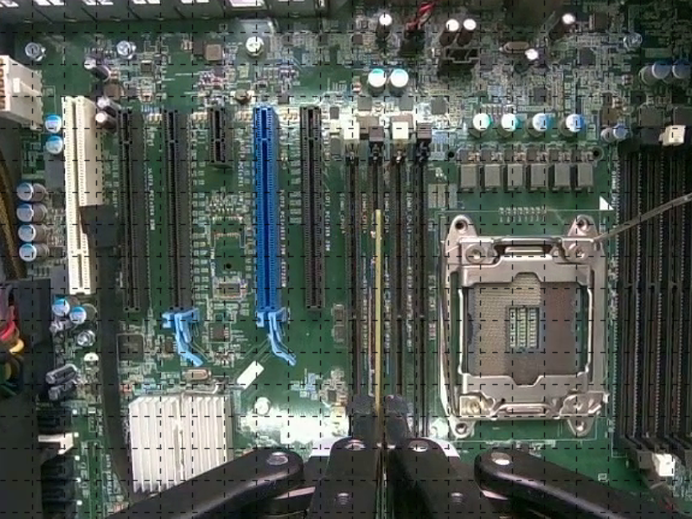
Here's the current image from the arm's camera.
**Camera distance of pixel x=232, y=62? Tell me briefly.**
The depth of pixel x=232, y=62 is 0.217 m.

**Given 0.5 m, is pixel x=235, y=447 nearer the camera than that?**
Yes.

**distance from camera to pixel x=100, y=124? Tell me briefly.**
Judging by eye, pixel x=100, y=124 is 0.209 m from the camera.

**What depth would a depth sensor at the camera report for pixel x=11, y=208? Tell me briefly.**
From the lens, pixel x=11, y=208 is about 0.213 m away.

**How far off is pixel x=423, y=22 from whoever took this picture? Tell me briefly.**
The photo places pixel x=423, y=22 at a depth of 0.194 m.

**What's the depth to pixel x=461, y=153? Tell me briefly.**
Judging by eye, pixel x=461, y=153 is 0.215 m from the camera.

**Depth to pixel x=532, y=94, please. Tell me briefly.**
The z-distance from the camera to pixel x=532, y=94 is 0.214 m.

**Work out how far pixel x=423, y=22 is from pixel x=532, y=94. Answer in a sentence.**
Pixel x=532, y=94 lies at a distance from pixel x=423, y=22 of about 0.061 m.

